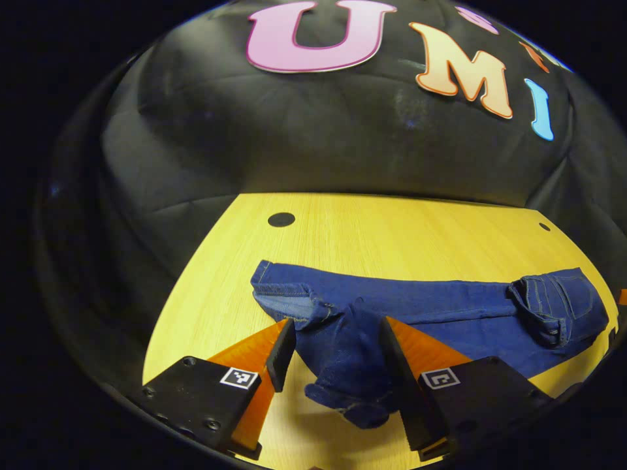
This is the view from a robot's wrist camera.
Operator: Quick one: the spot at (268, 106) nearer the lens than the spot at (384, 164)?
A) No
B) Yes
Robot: B
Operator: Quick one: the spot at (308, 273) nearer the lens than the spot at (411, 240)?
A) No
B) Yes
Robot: B
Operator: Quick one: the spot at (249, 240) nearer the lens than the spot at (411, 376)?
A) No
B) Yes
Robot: A
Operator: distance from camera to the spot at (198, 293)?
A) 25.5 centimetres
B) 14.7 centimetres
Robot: A
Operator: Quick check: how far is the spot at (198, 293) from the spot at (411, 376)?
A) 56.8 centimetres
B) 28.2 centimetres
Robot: B
